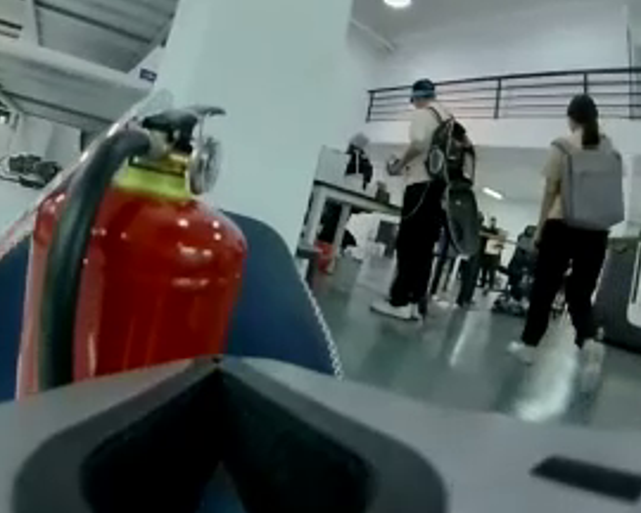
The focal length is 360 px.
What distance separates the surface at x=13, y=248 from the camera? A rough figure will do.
about 29 centimetres
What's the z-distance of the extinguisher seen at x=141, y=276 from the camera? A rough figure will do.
about 14 centimetres
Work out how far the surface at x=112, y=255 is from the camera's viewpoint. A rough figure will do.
about 14 centimetres
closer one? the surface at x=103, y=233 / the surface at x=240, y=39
the surface at x=103, y=233
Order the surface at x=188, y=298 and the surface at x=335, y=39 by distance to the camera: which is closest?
the surface at x=188, y=298
